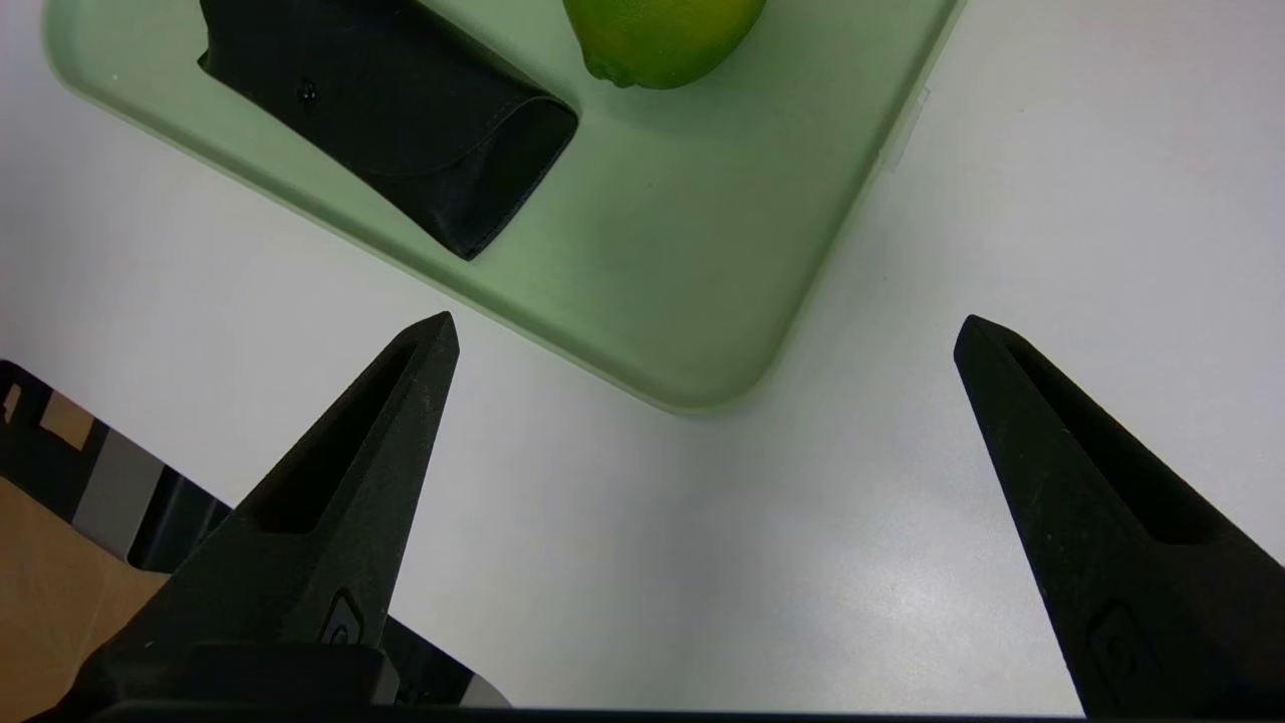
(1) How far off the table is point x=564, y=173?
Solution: 0.0 cm
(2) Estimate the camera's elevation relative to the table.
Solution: 24.4 cm
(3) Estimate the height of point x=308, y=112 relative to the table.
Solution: 3.2 cm
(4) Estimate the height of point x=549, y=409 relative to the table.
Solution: 0.0 cm
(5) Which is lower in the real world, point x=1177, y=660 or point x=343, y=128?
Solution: point x=343, y=128
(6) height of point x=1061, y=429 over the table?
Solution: 15.0 cm
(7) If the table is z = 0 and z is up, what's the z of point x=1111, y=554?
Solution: 16.1 cm
